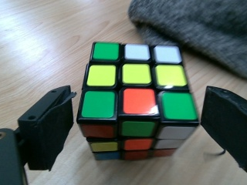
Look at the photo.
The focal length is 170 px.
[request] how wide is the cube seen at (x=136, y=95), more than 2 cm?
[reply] Yep
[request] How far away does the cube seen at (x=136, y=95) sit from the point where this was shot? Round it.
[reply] 3 in
